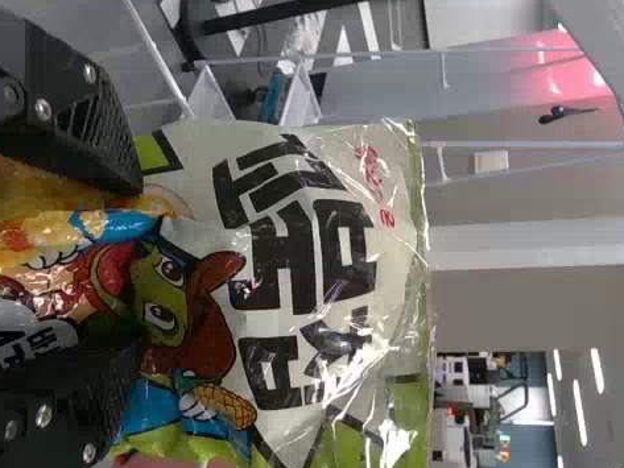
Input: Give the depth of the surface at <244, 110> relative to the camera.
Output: I'd say 8.6 feet.
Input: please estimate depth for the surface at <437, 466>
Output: 21.8 feet.
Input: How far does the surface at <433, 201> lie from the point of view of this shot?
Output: Looks like 5.8 feet.
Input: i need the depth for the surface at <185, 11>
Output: 7.1 feet.
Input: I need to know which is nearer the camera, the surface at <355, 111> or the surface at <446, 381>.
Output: The closer one is the surface at <355, 111>.
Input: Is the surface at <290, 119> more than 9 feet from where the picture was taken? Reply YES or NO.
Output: NO
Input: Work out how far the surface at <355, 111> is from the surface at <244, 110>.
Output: Around 2.0 feet.
